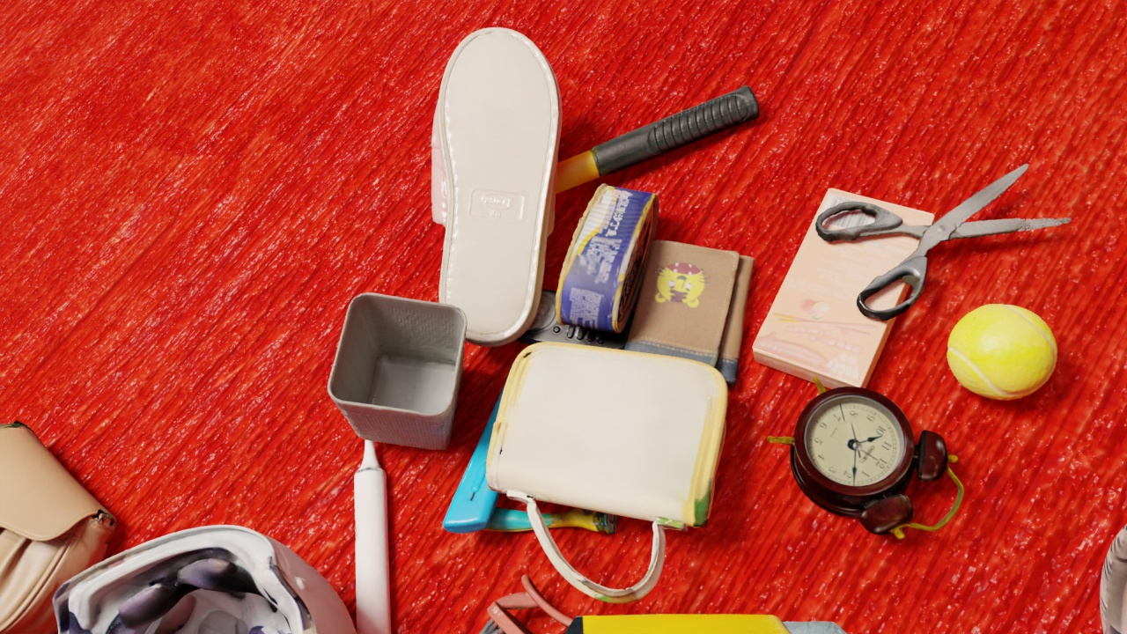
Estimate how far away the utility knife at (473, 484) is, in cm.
64.2
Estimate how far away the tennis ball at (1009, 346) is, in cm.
54.7
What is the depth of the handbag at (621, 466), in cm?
58.2
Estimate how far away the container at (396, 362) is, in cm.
64.2
